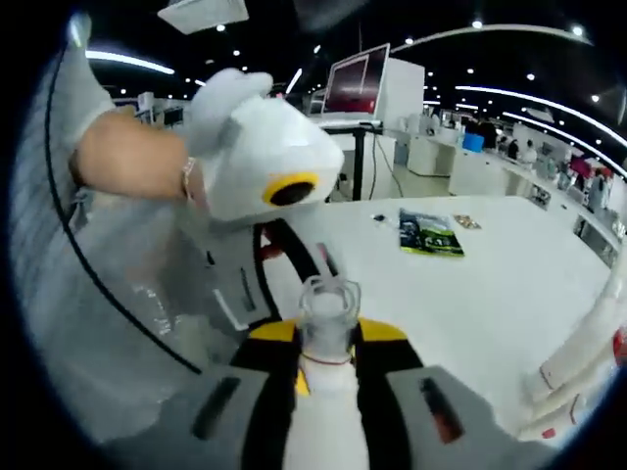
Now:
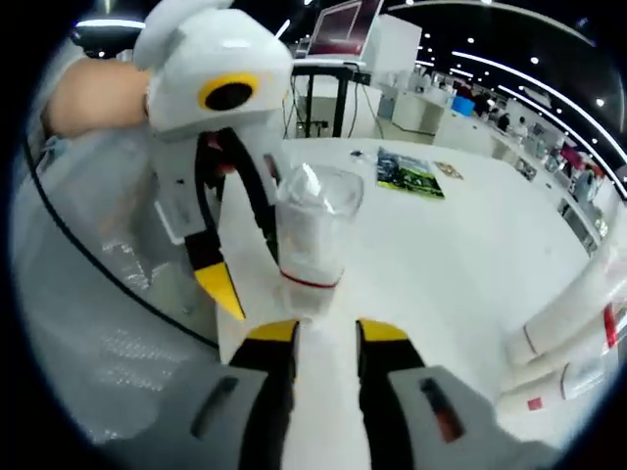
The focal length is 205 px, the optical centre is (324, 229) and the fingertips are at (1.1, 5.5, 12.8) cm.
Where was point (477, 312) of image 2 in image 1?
[497, 359]
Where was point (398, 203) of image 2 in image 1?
[421, 268]
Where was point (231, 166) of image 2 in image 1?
[278, 250]
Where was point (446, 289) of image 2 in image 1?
[468, 345]
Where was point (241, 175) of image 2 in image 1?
[291, 260]
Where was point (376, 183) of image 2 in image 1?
[400, 249]
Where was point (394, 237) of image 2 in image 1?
[419, 303]
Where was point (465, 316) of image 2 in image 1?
[486, 365]
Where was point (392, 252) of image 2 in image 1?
[418, 318]
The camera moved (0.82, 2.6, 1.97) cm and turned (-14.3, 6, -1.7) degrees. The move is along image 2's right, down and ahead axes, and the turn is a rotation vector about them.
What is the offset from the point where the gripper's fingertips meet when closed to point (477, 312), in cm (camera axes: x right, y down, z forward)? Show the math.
Match in image 1: (497, 359)
Lens distortion: too large to triangulate
Depth by eye ≈ 15.8 cm
Right of the camera ≈ 16.1 cm
Down from the camera ≈ 8.8 cm
Offset = (right, down, depth) - fingertips = (16.1, 8.8, 15.8) - (1.1, 5.5, 12.8) = (15.0, 3.3, 3.0) cm
Between the fingers? no
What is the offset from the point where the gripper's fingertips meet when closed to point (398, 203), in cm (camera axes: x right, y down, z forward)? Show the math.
Match in image 1: (421, 268)
Lens distortion: too large to triangulate
Depth by eye ≈ 27.3 cm
Right of the camera ≈ 10.3 cm
Down from the camera ≈ -3.7 cm
Offset = (right, down, depth) - fingertips = (10.3, -3.7, 27.3) - (1.1, 5.5, 12.8) = (9.2, -9.2, 14.5) cm
Between the fingers? no
